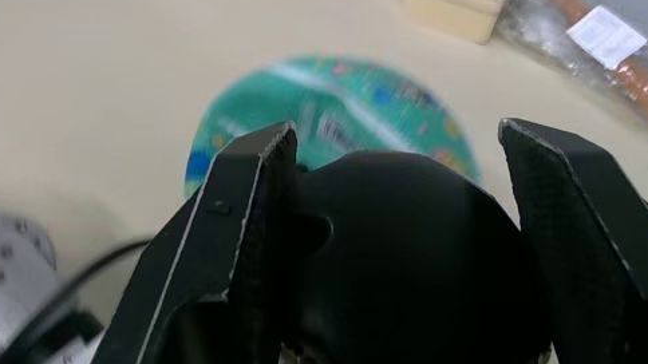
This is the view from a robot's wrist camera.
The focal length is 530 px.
Prompt: Please tell me the depth of the white label at x=601, y=32 as seen from the camera. Measure in cm. No need to be exact.
Response: Roughly 54 centimeters

Prompt: Tell me how wide the white label at x=601, y=32 is. Measure in cm. No need to be exact.
Response: Roughly 6 centimeters

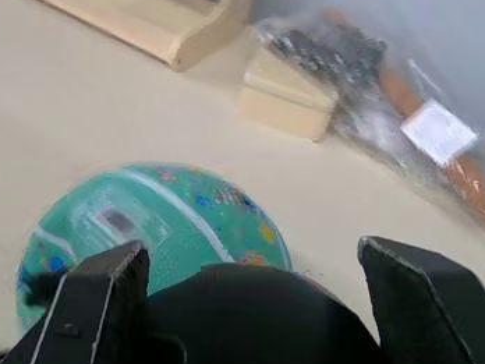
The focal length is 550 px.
Prompt: Please tell me the depth of the white label as seen from the camera. Measure in cm. No need to be exact.
Response: Roughly 56 centimeters

